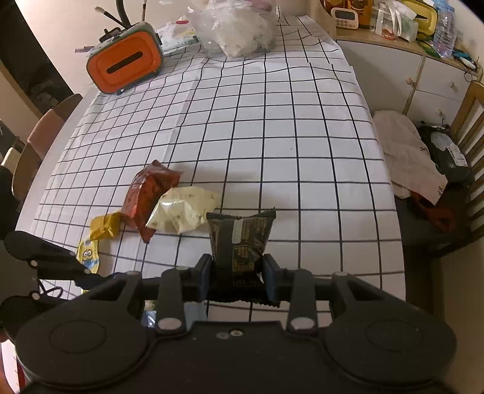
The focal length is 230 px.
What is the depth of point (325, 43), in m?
0.419
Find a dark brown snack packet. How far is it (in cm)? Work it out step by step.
Pixel: (237, 238)
Opposite edges: (241, 216), (245, 286)
Size in the image = √((245 - 241)² + (286 - 216)²) = 70 px
Real size ≈ 4.2 cm
Depth = focal length · real size / size in the image = 230 · 4.2 / 70 = 13.8 cm
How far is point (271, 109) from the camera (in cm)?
34.2
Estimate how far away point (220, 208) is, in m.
0.277
